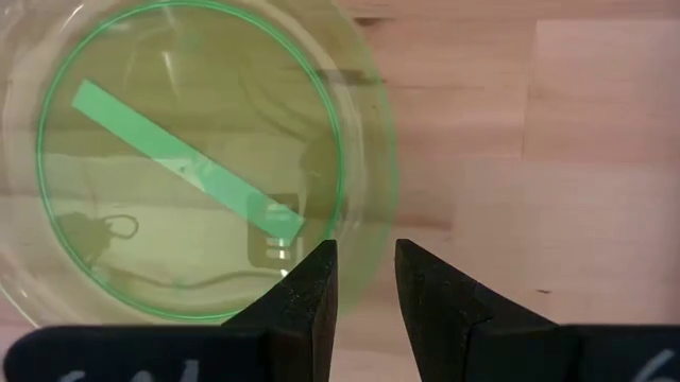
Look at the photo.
**Looking down the gripper's axis, how far ahead of the tips is the green strip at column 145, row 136? In millimeters, please. Write numbers in words.**
Thirty-six millimetres.

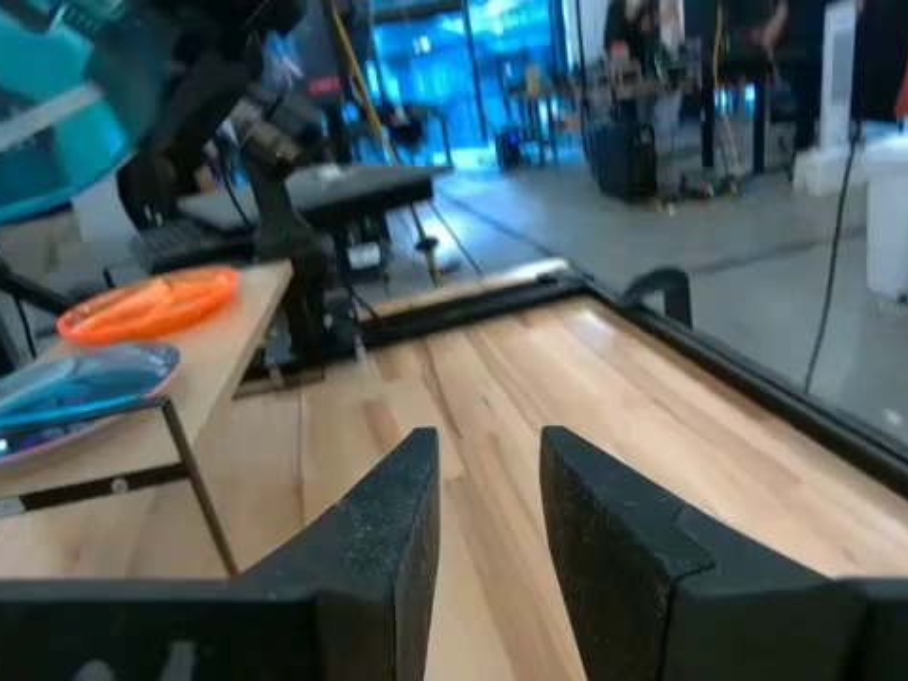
**Looking down the gripper's axis, how far ahead of the tips is the blue plate at column 99, row 379? In millimeters, please. Write numbers in words.**
Two hundred sixty-seven millimetres.

